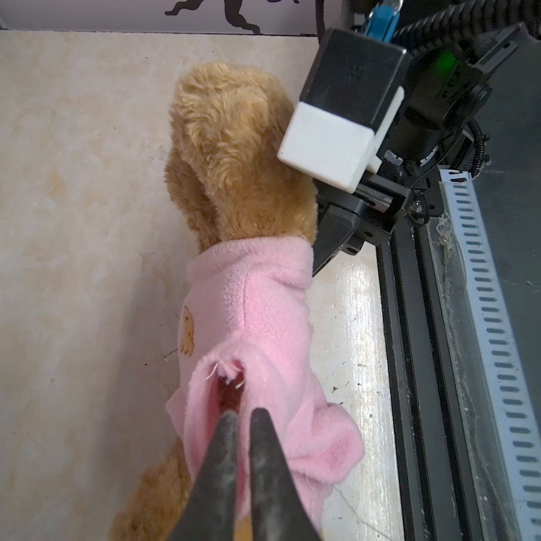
the pale pink fleece shirt at pixel x=249, y=278 separation from fingertips (inches): 2.3
fingertip-to-teddy bear at pixel x=243, y=198 lateral offset (inches): right 0.1
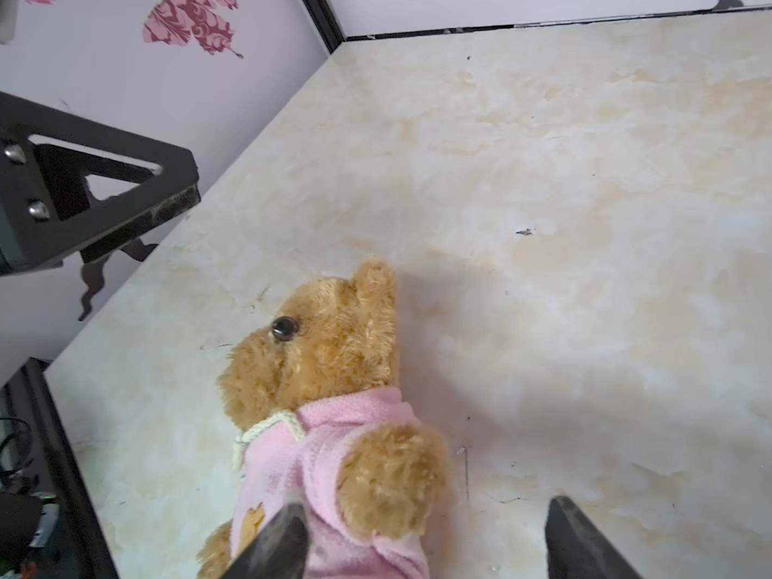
the pink fabric at pixel x=368, y=574 separation from fingertips (inches): 3.7
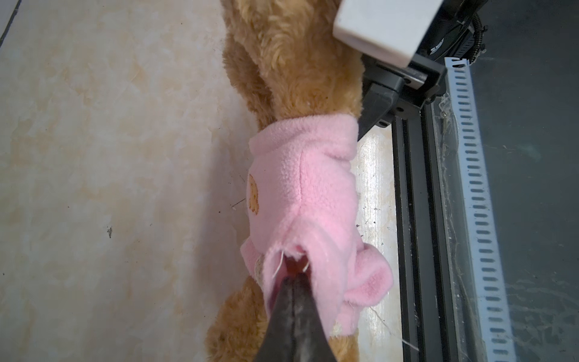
the pale pink fleece shirt at pixel x=302, y=196 separation from fingertips (inches): 1.6
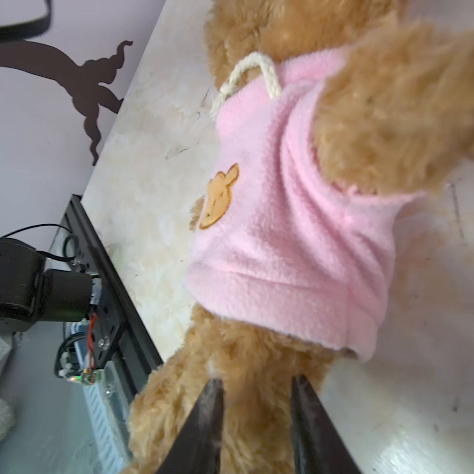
the pink fabric at pixel x=278, y=247 separation from fingertips (inches): 1.9
